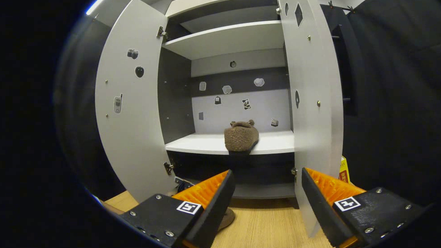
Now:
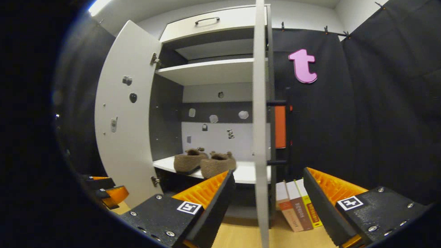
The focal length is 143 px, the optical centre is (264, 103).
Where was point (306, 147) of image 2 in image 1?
hidden
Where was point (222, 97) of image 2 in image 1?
[234, 66]
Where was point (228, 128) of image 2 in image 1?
[244, 98]
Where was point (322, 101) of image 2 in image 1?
hidden
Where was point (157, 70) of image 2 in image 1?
[164, 43]
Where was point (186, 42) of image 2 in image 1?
[193, 15]
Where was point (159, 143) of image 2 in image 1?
[170, 123]
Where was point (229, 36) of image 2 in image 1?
[242, 4]
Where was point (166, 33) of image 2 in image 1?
[171, 8]
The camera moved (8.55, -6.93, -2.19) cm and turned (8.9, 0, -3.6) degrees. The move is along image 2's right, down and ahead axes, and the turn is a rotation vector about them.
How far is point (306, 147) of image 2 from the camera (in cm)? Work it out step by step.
In image 1: hidden, so can't triangulate
Estimated depth ≈ 77.8 cm
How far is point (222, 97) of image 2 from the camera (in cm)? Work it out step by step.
In image 1: (234, 66)
Lens distortion: too large to triangulate
Estimated depth ≈ 77.4 cm
